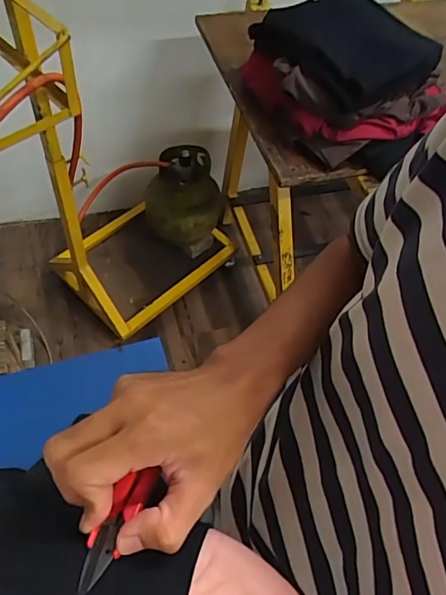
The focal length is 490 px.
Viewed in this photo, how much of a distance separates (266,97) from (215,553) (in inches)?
35.39

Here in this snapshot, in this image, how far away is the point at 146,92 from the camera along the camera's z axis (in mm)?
1595

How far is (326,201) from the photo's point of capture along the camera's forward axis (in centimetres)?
203.7

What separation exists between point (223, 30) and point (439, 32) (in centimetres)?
59.9

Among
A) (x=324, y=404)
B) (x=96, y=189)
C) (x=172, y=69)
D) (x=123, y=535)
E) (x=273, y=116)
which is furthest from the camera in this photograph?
(x=96, y=189)

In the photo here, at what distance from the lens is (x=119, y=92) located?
1.561 m

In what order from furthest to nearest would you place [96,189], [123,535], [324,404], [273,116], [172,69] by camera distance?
[96,189], [172,69], [273,116], [324,404], [123,535]

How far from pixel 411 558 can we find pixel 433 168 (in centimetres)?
22.7

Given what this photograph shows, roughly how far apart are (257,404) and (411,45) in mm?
898

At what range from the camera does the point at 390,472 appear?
0.306 meters

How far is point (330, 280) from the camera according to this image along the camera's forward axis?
0.433m

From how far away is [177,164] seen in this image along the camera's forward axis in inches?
61.56

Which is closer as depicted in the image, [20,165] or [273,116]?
[273,116]

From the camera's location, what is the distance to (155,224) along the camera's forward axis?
1.663m

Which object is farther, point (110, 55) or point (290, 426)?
point (110, 55)

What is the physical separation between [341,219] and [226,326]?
730 millimetres

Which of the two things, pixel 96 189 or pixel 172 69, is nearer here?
pixel 172 69

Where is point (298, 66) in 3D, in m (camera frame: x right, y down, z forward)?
(0.143, -0.441, 0.942)

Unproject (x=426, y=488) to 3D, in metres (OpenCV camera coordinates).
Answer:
(0.114, 0.108, 0.281)

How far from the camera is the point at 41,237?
1.793 m

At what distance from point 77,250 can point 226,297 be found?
24.24 inches

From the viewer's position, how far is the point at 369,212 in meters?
0.411

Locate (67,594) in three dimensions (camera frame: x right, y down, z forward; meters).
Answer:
(-0.077, 0.147, 0.239)
